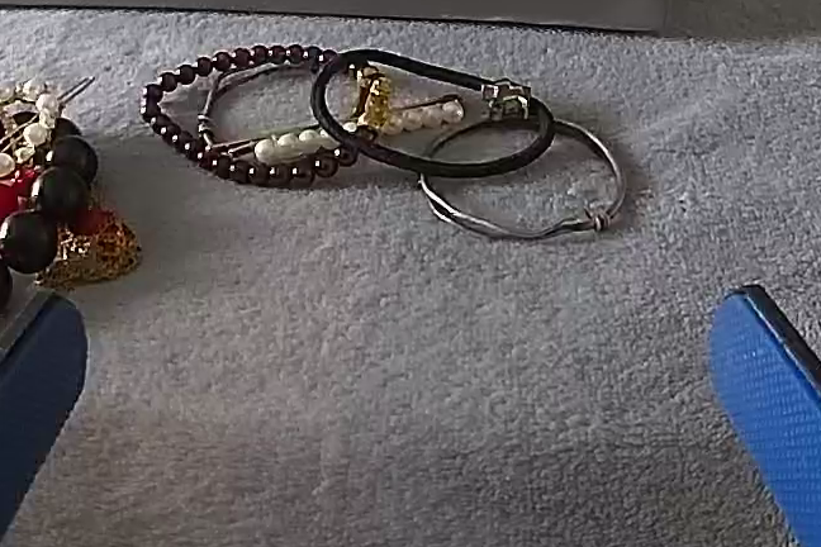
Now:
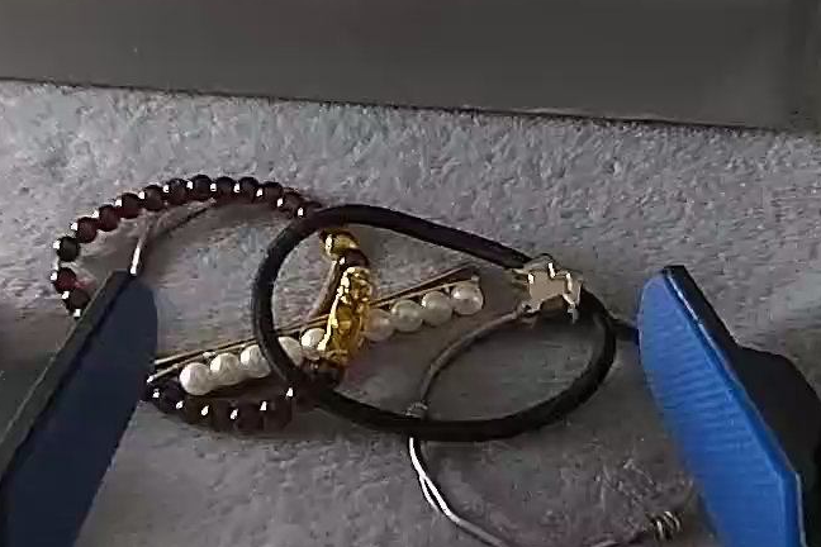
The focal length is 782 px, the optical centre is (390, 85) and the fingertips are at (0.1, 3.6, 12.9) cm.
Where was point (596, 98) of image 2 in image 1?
[531, 6]
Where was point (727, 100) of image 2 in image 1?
[621, 9]
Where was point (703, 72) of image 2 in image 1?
out of view
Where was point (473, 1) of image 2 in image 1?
out of view
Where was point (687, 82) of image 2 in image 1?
out of view
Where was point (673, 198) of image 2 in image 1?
[587, 65]
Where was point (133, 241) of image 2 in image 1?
[204, 92]
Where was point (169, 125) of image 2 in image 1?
[225, 29]
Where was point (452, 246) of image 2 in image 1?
[441, 78]
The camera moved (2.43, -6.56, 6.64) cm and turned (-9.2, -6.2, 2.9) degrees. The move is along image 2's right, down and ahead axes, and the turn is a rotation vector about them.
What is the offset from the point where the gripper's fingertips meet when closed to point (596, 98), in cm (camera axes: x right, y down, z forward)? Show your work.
Match in image 1: (531, 6)
Lens distortion: small
Without the rotation = (531, 6) rotated by (9.2, 6.2, -2.9) degrees = (619, -138)
Disparity in y = -138 − 98 = -236 px
Pixels from centre = -138 − 85 = -223 px
Depth = (focal length × move down − pixels from centre × move ahead) / disparity = (782 × (-6.56) − (-223) × 6.64) / (-236) = (-5129.92 − (-1480.72)) / (-236) = -3649.2 / (-236) = 15.5 cm
Right of the camera = (x − centre x) × depth / focal length = (596 − 390) × 15.5 / 782 = 4.1 cm
Down from the camera = (y − centre y) × depth / focal length = (98 − 85) × 15.5 / 782 = 0.3 cm
From the fingertips = (right, down, depth) − fingertips = (4.1, 0.3, 15.5) − (0.1, 3.6, 12.9) = (4.0, -3.3, 2.6) cm
Between the fingers? no
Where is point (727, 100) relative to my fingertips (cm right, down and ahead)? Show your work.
Match in image 1: (621, 9)
Lens distortion: noticeable, but triangulation still works here
Without the rotation = (621, 9) rotated by (9.2, 6.2, -2.9) degrees = (718, -142)
Disparity in y = -142 − 100 = -242 px
Pixels from centre = -142 − 85 = -227 px
Depth = (focal length × move down − pixels from centre × move ahead) / disparity = (782 × (-6.56) − (-227) × 6.64) / (-242) = (-5129.92 − (-1507.28)) / (-242) = -3622.64 / (-242) = 15.0 cm
Right of the camera ≈ 6.9 cm
Down from the camera ≈ 0.3 cm
From the fingertips = (right, down, depth) − fingertips = (6.9, 0.3, 15.0) − (0.1, 3.6, 12.9) = (6.8, -3.3, 2.1) cm
Between the fingers? no
